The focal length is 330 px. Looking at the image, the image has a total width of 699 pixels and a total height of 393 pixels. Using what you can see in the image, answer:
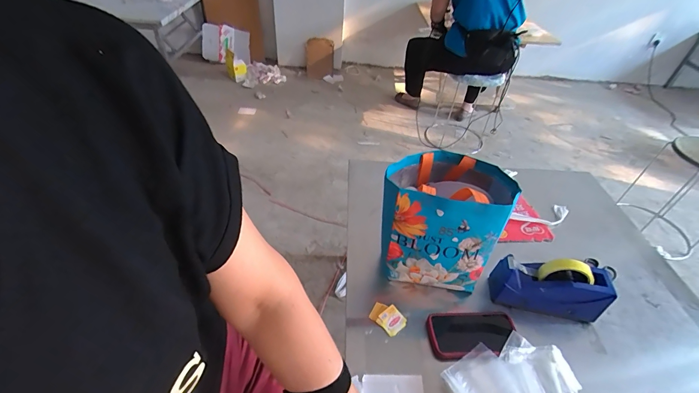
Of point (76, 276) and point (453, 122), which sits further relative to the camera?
point (453, 122)

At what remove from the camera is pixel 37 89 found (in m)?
0.163

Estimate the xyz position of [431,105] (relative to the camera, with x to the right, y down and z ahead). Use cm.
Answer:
(61.6, -68.7, 251.1)

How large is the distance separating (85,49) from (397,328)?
633 millimetres

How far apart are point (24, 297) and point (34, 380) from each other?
43mm

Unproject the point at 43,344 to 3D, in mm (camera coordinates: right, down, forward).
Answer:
(-148, 71, 161)

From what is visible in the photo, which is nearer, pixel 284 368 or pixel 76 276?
pixel 76 276

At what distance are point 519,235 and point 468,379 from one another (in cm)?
45.4

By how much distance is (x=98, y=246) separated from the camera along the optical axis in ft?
0.581

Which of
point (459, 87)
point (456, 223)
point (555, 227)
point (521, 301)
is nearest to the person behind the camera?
point (456, 223)

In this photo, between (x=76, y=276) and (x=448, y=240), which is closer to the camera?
(x=76, y=276)

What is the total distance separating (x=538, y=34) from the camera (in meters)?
2.241

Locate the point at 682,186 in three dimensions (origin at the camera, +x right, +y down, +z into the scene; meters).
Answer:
(1.866, -0.056, 1.867)

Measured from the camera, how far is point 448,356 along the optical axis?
618 millimetres

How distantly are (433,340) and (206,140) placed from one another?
0.572 metres

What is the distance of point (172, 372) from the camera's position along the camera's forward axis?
241mm

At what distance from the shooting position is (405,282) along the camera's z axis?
746 mm

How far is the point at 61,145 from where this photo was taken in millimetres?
168

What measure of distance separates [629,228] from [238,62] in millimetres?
2644

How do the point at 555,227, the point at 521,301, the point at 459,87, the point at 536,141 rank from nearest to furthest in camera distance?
the point at 521,301 → the point at 555,227 → the point at 536,141 → the point at 459,87

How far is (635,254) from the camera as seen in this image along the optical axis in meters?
0.856

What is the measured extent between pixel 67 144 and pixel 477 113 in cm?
249.9

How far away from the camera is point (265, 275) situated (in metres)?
0.338
